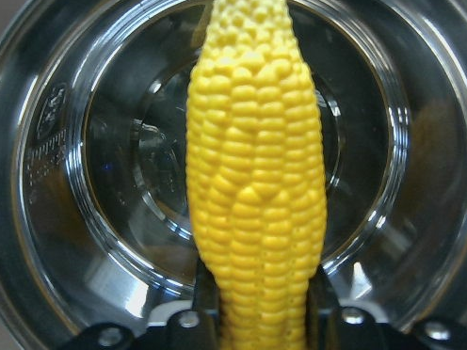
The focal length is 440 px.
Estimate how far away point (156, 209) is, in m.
0.291
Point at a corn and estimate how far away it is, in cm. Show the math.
Location: (254, 147)
Opposite edges: (187, 149), (321, 144)
Apparent span = √((321 - 187)² + (149 - 144)²) = 134 px
Actual span ≈ 4.3 cm
Distance = focal length · actual span / apparent span = 440 · 4.3 / 134 = 14.1 cm
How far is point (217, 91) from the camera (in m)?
0.129
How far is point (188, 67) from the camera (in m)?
0.272
